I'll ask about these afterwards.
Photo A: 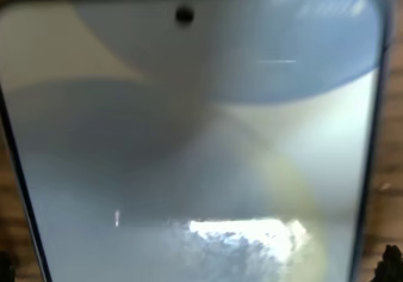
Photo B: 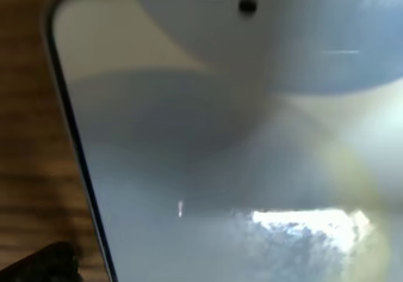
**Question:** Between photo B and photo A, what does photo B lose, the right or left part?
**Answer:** Right.

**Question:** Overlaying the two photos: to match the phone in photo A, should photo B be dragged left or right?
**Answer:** Left.

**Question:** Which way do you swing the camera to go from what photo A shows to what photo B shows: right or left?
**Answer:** Left.

